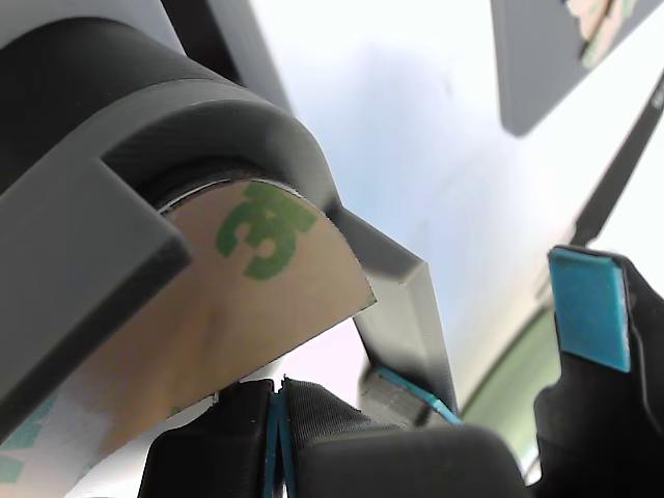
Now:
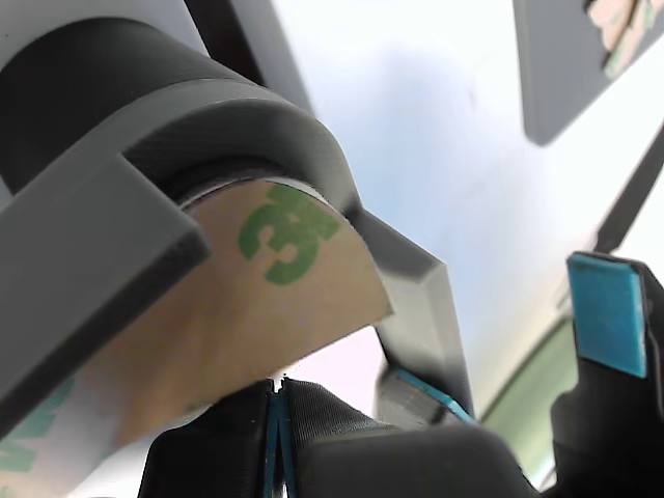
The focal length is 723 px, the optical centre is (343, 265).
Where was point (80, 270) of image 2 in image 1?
[60, 279]
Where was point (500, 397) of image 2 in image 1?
[480, 389]
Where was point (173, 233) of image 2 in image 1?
[154, 241]
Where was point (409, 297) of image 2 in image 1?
[391, 295]
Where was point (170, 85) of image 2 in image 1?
[148, 87]
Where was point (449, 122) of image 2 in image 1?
[426, 115]
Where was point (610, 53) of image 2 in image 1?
[588, 43]
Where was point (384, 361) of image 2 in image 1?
[366, 359]
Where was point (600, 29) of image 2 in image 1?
[577, 19]
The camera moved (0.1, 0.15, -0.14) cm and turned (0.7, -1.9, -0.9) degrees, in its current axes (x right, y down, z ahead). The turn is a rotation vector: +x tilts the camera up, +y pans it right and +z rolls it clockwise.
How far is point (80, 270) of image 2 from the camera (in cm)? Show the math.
Same point in image 1: (60, 279)
Lens distortion: too large to triangulate
Depth by eye ≈ 8.0 cm
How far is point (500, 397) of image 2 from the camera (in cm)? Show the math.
Same point in image 1: (480, 389)
Lens distortion: small
Without the rotation = (480, 389) rotated by (-0.7, 1.9, 0.9) degrees = (503, 401)
Disparity in y = 401 − 397 = 4 px, too small to triangulate
Depth by eye ≈ 49.5 cm
